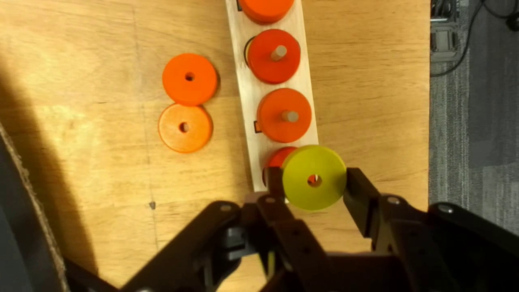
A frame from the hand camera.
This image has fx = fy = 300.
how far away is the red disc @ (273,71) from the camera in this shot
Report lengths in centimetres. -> 20.4 cm
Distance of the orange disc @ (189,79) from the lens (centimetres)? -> 21.5 cm
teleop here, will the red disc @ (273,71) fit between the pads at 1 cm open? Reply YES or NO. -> NO
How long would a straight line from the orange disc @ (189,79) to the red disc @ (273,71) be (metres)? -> 0.060 m
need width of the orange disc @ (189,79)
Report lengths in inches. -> 1.4 in
